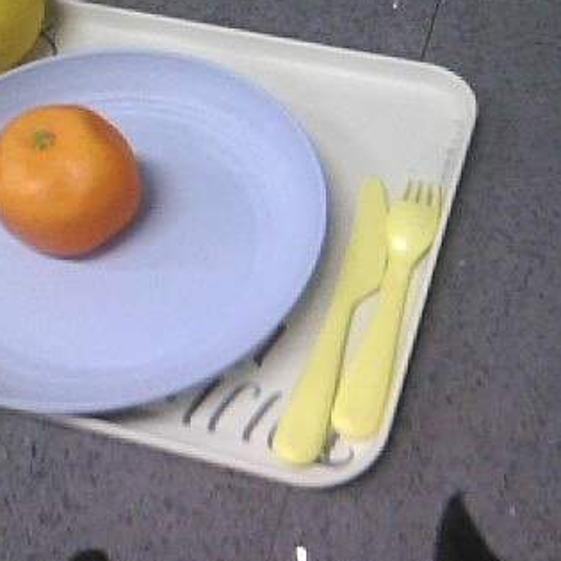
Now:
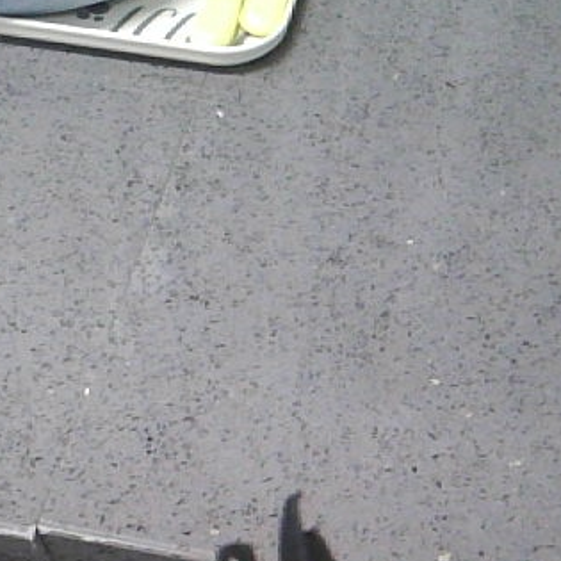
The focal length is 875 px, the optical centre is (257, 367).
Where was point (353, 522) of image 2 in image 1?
out of view
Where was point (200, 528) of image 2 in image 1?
out of view
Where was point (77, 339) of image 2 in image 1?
out of view
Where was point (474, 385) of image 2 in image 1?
out of view
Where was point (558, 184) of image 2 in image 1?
out of view
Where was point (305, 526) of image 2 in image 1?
out of view
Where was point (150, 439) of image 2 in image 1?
out of view
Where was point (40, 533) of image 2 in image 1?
out of view
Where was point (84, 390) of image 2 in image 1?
out of view
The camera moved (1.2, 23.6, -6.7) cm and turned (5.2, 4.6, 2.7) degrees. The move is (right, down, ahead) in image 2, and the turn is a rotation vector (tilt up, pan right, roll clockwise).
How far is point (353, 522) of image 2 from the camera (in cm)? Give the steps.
In image 1: out of view, so can't triangulate
Estimated depth ≈ 30.4 cm
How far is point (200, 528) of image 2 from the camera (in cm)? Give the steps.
In image 1: out of view, so can't triangulate
Estimated depth ≈ 30.4 cm
